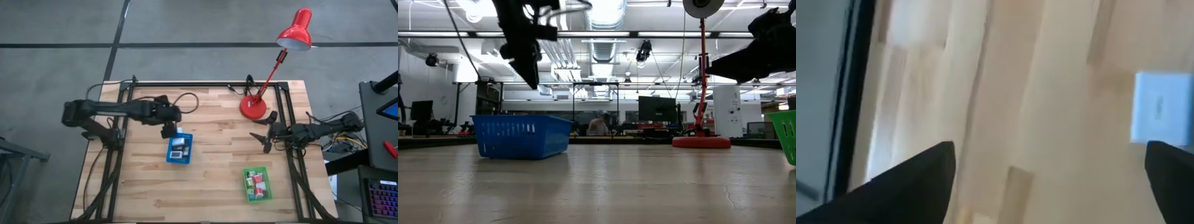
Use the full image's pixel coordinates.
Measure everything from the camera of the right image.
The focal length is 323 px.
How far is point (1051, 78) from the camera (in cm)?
26.2
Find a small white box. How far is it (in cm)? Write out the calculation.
Position in the image: (1163, 108)
Edges: (1132, 106), (1191, 110)
Apparent size = sqrt((1191 - 1132)^2 + (110 - 106)^2) = 59 px
Physical size ≈ 3.6 cm
Distance = focal length * physical size / apparent size = 323 * 3.6 / 59 = 19.7 cm
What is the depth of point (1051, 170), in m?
0.262
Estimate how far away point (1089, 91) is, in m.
0.249
